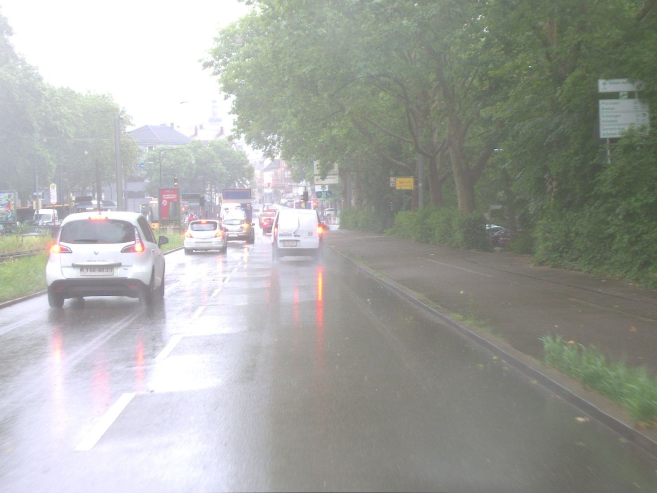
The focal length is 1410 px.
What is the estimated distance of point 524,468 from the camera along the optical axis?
8416 mm

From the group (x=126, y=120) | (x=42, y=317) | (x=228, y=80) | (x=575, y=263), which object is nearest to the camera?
(x=42, y=317)

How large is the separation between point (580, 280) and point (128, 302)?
902 centimetres

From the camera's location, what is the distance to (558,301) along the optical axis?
21492mm

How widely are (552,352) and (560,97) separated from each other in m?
20.1

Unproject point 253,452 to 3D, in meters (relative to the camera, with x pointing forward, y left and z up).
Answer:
(9.11, 0.49, -1.32)

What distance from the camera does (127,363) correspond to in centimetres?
2324

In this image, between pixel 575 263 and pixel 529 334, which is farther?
pixel 575 263

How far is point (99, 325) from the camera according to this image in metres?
23.3

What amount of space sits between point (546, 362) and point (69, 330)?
11.5 m

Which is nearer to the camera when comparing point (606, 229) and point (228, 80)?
point (606, 229)

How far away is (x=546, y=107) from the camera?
3359cm

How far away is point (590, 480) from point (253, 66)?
177 ft

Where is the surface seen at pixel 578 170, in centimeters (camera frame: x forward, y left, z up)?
(3167, -563, 171)

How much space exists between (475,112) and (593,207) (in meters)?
21.3

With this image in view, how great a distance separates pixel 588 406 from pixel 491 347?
5.19m

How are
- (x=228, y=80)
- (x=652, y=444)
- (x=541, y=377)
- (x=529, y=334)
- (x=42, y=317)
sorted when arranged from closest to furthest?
(x=652, y=444), (x=541, y=377), (x=529, y=334), (x=42, y=317), (x=228, y=80)

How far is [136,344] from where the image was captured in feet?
76.4

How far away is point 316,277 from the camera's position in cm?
4717

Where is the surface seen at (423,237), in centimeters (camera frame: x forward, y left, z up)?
(7292, -492, 45)

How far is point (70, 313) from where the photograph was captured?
22805 mm

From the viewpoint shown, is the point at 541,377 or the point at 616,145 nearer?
the point at 541,377

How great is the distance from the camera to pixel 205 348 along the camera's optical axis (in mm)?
16585
